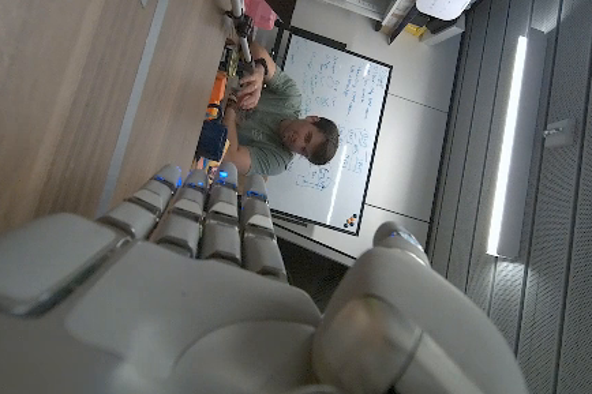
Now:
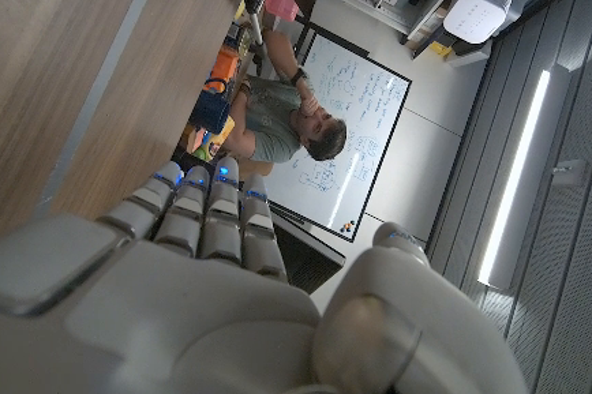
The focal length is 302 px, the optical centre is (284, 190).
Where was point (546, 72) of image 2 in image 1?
[522, 38]
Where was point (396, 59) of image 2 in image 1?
[373, 46]
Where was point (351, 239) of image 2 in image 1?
[355, 232]
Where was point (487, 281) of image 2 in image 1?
[496, 252]
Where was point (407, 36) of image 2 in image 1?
[380, 22]
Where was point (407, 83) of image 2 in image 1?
[388, 69]
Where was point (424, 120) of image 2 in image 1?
[410, 103]
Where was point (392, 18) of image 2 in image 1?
[363, 7]
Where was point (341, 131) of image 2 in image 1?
[331, 134]
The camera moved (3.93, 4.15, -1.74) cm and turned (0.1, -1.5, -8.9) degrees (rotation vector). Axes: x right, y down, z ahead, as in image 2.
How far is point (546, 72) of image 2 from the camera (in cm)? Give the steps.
Same point in image 1: (522, 38)
Lens distortion: small, but non-square pixels can throw off triangulation
Estimated depth ≈ 181.6 cm
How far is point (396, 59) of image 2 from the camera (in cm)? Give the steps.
Same point in image 1: (373, 46)
Lens distortion: small, but non-square pixels can throw off triangulation
Estimated depth ≈ 259.7 cm
